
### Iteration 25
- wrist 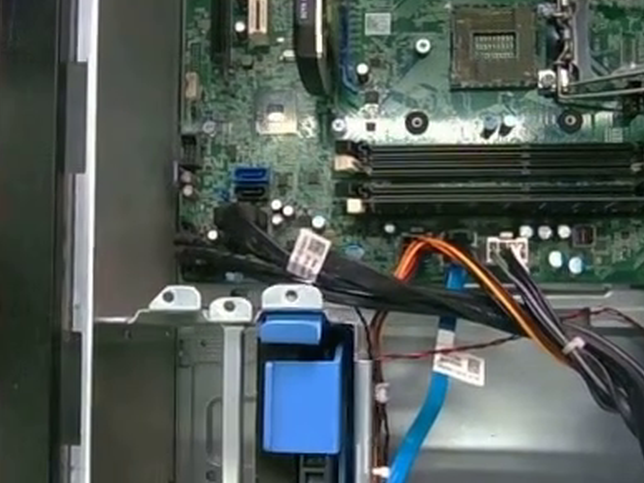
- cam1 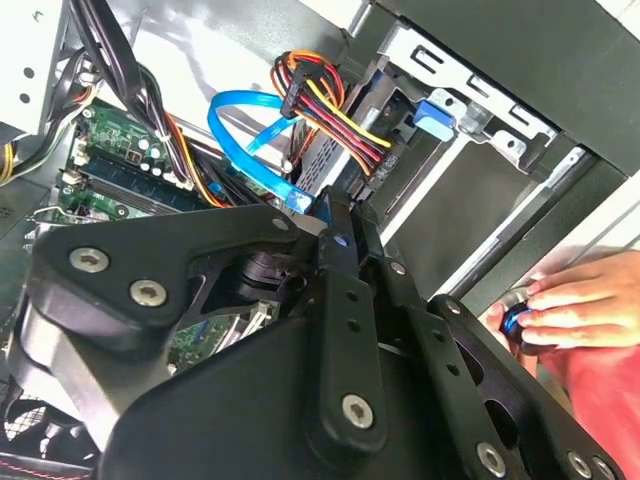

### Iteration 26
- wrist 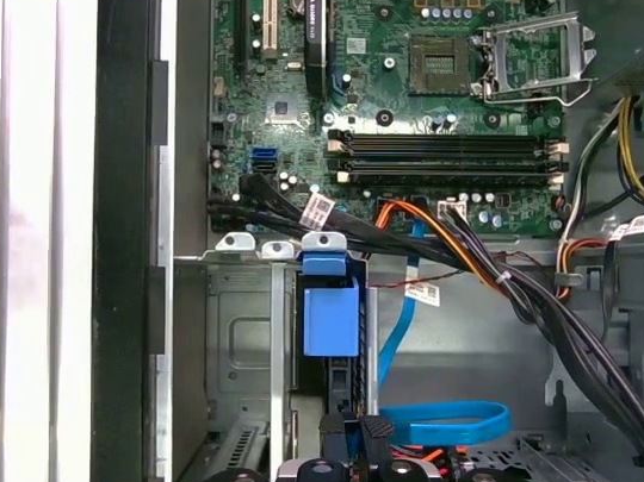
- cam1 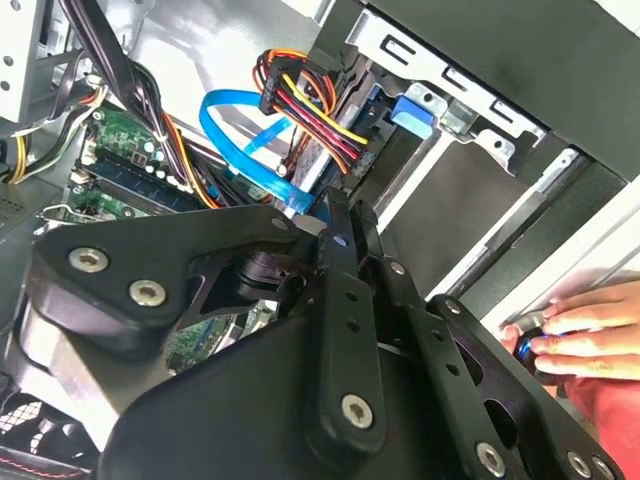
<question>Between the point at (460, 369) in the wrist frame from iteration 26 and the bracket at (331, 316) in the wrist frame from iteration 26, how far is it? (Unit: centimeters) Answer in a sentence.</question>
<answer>Measured in 3D, the distance from the bracket at (331, 316) in the wrist frame from iteration 26 to the point at (460, 369) in the wrist frame from iteration 26 is 19.6cm.</answer>
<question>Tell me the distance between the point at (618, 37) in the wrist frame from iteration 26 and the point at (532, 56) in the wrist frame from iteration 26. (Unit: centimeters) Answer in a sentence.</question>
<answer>The 3D distance between the point at (618, 37) in the wrist frame from iteration 26 and the point at (532, 56) in the wrist frame from iteration 26 comes to 5.9cm.</answer>
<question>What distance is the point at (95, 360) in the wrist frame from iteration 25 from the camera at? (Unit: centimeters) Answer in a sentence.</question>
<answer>The point at (95, 360) in the wrist frame from iteration 25 is at a depth of 18.6cm.</answer>
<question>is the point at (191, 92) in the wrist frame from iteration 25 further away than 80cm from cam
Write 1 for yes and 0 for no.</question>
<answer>0</answer>
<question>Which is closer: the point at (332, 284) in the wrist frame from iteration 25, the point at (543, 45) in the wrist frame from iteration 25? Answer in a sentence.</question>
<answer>The nearer to the camera, of the point at (332, 284) in the wrist frame from iteration 25 and the point at (543, 45) in the wrist frame from iteration 25, is the point at (332, 284) in the wrist frame from iteration 25.</answer>
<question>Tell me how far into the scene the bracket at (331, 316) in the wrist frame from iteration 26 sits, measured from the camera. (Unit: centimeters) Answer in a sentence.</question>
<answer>The bracket at (331, 316) in the wrist frame from iteration 26 is at a depth of 18.2cm.</answer>
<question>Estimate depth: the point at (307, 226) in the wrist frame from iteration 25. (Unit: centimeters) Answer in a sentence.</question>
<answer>The camera is separated from the point at (307, 226) in the wrist frame from iteration 25 by 33.4cm.</answer>
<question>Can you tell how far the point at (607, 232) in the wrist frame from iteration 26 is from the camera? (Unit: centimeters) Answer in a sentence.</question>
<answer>From the lens, the point at (607, 232) in the wrist frame from iteration 26 is about 33.4cm away.</answer>
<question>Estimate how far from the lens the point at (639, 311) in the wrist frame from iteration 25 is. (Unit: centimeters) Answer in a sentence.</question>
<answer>The distance from the camera to the point at (639, 311) in the wrist frame from iteration 25 is 32.2cm.</answer>
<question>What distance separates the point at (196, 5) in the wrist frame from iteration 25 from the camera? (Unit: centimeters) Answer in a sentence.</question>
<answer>The point at (196, 5) in the wrist frame from iteration 25 is at a depth of 35.7cm.</answer>
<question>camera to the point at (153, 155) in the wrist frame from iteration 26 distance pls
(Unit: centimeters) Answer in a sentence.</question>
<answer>From the lens, the point at (153, 155) in the wrist frame from iteration 26 is about 17.4cm away.</answer>
